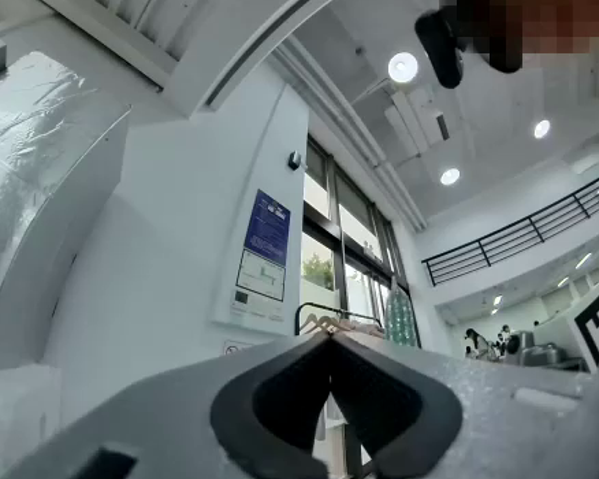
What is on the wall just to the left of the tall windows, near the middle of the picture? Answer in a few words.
A blue and white poster
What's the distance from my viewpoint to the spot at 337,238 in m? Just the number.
2.52
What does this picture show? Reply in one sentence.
A low, wide-angle view past a dark gripper shows a bright white room with tall windows, a poster on the wall, a clothes rack with hangers and a railed upper level.
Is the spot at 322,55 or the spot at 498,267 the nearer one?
spot at 322,55
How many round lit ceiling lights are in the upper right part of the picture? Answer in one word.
Three
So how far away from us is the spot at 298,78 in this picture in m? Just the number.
2.72
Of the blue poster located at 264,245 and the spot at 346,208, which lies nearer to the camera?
blue poster located at 264,245
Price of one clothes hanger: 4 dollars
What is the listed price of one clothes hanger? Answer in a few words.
4 dollars
